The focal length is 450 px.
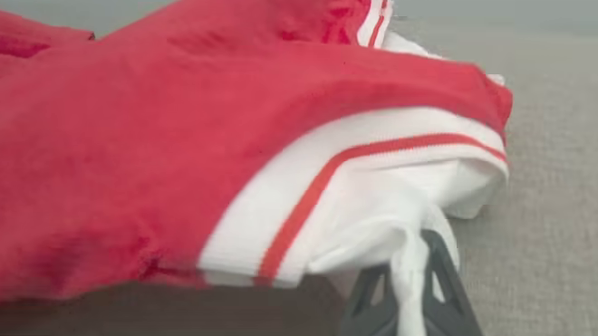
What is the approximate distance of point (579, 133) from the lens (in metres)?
0.205

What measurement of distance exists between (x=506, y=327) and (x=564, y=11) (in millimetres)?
596

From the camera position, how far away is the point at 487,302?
0.140 m

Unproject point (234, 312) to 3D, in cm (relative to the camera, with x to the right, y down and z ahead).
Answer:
(-2.1, 4.8, 15.3)

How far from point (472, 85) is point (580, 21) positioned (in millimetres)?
559

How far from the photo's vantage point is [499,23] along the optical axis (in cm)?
61.3

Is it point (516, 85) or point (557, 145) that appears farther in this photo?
point (516, 85)

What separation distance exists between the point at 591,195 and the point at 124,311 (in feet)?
0.607

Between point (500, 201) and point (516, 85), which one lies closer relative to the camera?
point (500, 201)

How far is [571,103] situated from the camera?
22.7cm

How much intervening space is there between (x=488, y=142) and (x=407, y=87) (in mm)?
33

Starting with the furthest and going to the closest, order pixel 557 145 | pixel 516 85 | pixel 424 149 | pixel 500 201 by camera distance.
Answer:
1. pixel 516 85
2. pixel 557 145
3. pixel 500 201
4. pixel 424 149

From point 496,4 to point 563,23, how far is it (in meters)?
0.097

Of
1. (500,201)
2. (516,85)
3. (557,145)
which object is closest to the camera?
(500,201)

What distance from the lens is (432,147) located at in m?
0.129

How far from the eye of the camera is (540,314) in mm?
134

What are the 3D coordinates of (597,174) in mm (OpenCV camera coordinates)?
(134, 2, 181)

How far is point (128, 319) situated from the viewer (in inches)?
6.19

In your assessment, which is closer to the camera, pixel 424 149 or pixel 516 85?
pixel 424 149

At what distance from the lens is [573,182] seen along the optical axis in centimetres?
17.8

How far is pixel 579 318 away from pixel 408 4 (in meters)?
0.597

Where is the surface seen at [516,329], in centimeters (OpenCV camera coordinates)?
(7.0, 5.2, 13.2)

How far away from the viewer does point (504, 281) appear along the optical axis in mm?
145
